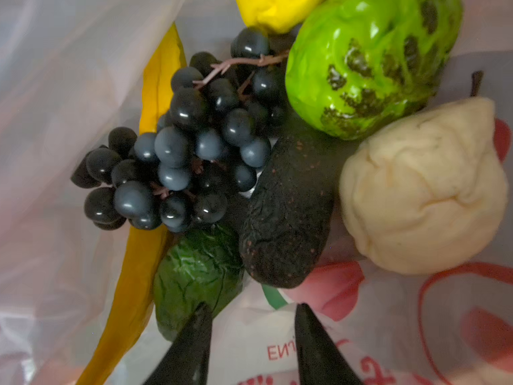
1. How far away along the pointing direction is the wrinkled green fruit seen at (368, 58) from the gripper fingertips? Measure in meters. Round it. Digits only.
0.03
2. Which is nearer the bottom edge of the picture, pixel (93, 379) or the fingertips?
pixel (93, 379)
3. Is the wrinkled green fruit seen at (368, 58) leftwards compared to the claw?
no
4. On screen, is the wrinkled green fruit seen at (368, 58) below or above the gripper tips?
above
